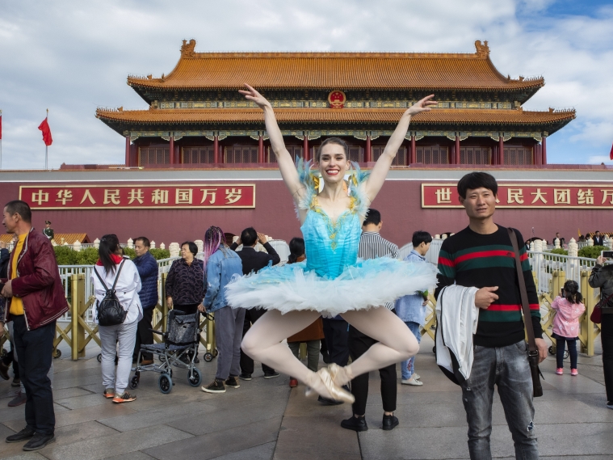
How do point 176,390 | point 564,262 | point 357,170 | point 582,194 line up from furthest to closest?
point 582,194
point 564,262
point 176,390
point 357,170

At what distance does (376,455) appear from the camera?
3.40 metres

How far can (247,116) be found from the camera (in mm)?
24047

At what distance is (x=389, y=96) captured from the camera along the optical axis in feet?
81.5

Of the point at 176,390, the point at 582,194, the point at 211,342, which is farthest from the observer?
the point at 582,194

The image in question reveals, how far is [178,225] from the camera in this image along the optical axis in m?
22.2

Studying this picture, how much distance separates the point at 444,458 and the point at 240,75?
2479 cm

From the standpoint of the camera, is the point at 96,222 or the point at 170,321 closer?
the point at 170,321

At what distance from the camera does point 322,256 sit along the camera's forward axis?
9.16ft

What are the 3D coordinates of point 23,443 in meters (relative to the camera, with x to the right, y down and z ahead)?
(-1.99, 1.50, 3.91)

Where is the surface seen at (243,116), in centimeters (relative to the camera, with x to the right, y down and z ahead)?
(-272, -492, 2409)

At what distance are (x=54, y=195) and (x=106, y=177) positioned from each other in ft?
7.19

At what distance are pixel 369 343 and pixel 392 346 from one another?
1490mm

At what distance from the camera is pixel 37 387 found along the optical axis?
12.7 ft

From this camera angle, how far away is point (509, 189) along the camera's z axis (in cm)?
2163

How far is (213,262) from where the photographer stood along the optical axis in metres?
5.34

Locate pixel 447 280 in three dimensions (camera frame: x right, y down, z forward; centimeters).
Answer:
(73, 26, 277)

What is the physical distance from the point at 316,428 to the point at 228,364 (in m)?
1.59

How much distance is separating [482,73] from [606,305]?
23399 mm

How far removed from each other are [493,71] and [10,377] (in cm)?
2463

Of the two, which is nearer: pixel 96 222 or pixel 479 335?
pixel 479 335

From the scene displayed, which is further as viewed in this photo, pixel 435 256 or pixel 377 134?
pixel 377 134

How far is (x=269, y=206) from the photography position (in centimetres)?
2216
